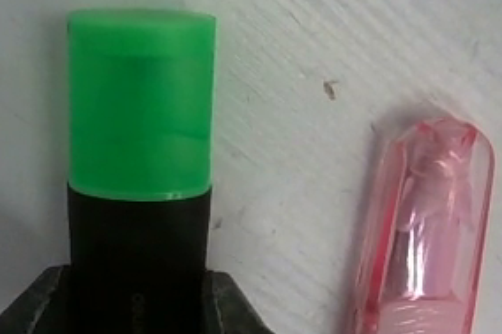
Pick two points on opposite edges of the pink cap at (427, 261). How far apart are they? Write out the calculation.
Real span ≈ 2.3 cm
Endpoints: (365, 250), (478, 270)
Apparent span = √((478 − 365)² + (270 − 250)²) = 115 px
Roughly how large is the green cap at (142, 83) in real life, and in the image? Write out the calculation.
Real span ≈ 3.3 cm
Endpoints: (142, 11), (142, 200)
Apparent span = 200 − 11 = 189 px
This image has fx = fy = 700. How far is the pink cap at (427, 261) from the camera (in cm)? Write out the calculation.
Depth = focal length × real span ÷ apparent span = 700 × 2.3 ÷ 115 = 14.0 cm
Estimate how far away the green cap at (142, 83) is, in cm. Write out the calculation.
Depth = focal length × real span ÷ apparent span = 700 × 3.3 ÷ 189 = 12.2 cm
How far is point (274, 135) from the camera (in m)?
0.140
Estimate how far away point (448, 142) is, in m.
0.134
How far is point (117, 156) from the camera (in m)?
0.124
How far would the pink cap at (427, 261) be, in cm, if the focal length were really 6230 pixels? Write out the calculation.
Depth = focal length × real span ÷ apparent span = 6230 × 2.3 ÷ 115 = 124.6 cm
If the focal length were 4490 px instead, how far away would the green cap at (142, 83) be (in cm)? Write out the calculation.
Depth = focal length × real span ÷ apparent span = 4490 × 3.3 ÷ 189 = 78.4 cm
